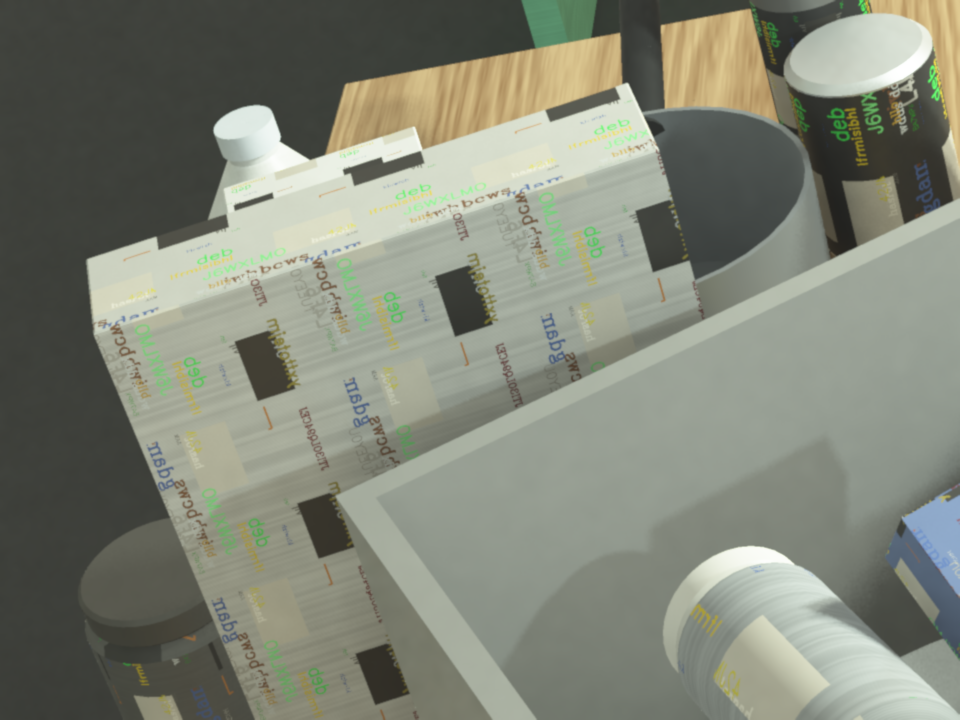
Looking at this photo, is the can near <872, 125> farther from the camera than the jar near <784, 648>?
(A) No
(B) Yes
B
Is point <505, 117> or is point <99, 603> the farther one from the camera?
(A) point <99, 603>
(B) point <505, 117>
B
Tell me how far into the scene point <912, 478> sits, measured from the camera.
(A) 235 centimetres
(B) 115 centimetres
B
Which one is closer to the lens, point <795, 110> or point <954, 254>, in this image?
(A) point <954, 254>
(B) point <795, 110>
A
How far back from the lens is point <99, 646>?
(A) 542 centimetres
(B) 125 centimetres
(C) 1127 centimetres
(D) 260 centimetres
B
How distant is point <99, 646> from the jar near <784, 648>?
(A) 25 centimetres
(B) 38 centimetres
B
